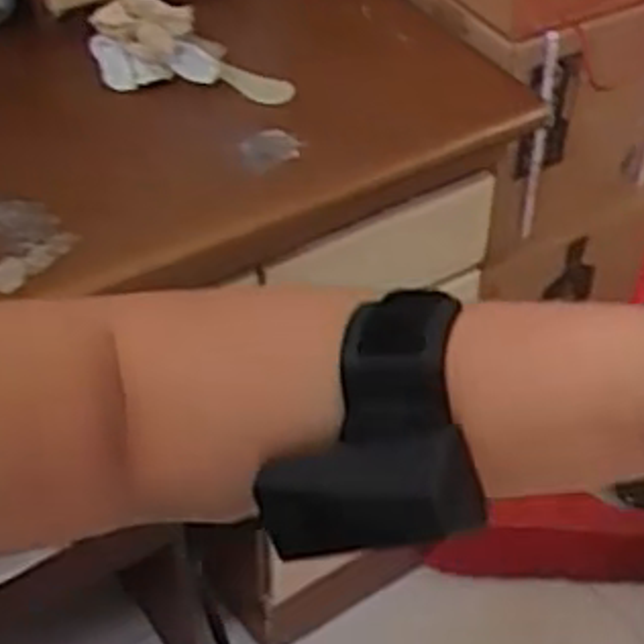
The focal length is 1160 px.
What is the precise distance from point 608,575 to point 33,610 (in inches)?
31.48

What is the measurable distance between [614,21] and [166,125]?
0.515 metres

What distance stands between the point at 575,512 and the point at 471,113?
722 millimetres

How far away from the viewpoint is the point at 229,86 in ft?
3.738

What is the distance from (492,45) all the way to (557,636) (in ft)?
2.382

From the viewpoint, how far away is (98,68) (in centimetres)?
114.7

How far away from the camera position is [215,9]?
1.290 meters

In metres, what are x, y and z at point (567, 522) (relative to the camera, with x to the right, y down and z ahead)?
(0.349, 0.286, 1.630)

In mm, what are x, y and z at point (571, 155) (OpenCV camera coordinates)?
(301, -200, 1376)

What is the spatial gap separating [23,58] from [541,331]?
936 mm

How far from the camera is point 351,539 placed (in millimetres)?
355

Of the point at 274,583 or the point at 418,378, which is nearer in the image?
the point at 418,378

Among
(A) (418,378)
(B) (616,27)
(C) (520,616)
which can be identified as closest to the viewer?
(A) (418,378)

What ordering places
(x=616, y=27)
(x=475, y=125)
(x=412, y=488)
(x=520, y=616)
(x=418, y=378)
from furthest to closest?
(x=520, y=616) > (x=616, y=27) > (x=475, y=125) > (x=418, y=378) > (x=412, y=488)

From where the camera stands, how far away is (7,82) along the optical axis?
46.44 inches

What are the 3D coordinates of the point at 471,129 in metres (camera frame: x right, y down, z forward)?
(0.144, -0.186, 1.110)

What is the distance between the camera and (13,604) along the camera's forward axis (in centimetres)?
121.4

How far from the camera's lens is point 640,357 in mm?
335

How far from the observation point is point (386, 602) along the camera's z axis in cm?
161.0

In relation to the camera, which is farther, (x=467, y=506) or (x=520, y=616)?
(x=520, y=616)

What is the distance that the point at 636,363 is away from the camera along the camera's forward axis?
0.336 meters

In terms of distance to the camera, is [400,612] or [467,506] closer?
[467,506]

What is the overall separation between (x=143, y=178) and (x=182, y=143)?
0.173 feet
